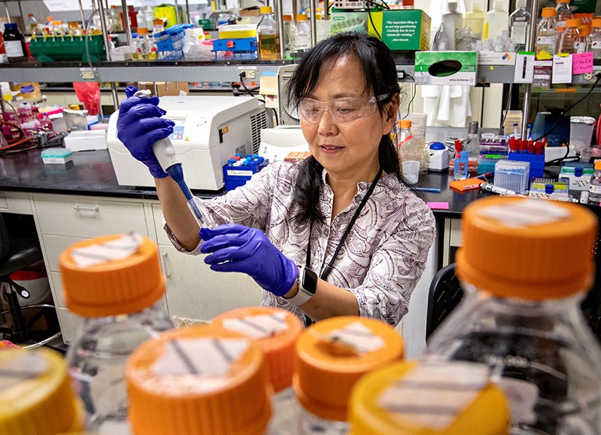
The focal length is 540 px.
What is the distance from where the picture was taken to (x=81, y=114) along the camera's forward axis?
3670mm

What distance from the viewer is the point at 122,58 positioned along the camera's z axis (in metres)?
3.34

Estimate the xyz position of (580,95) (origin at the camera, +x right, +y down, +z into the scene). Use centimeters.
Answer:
(244, -106, 468)

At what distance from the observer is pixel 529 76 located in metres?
2.34

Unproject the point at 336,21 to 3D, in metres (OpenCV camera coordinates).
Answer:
(0.17, -0.95, 2.61)

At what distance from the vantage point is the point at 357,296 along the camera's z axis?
1289 mm

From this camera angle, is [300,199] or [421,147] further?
[421,147]

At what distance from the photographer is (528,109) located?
2609 millimetres

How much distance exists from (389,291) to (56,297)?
2.43 meters

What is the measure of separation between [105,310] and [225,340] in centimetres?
11

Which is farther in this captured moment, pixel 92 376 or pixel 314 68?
pixel 314 68

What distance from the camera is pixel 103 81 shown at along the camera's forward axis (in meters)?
3.12

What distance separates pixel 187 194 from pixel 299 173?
464mm

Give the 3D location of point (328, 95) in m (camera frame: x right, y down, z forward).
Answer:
(0.07, -0.32, 1.41)

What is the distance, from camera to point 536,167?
2.52 m

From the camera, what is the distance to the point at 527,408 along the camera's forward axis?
503 mm

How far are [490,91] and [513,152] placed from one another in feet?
9.46

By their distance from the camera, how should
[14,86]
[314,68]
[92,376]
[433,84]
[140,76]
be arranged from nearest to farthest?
[92,376], [314,68], [433,84], [140,76], [14,86]

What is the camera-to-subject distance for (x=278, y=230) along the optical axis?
1.61 m

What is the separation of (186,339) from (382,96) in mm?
1147

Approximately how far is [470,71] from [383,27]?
46 centimetres

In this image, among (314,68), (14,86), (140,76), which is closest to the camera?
(314,68)

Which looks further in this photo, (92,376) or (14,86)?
(14,86)
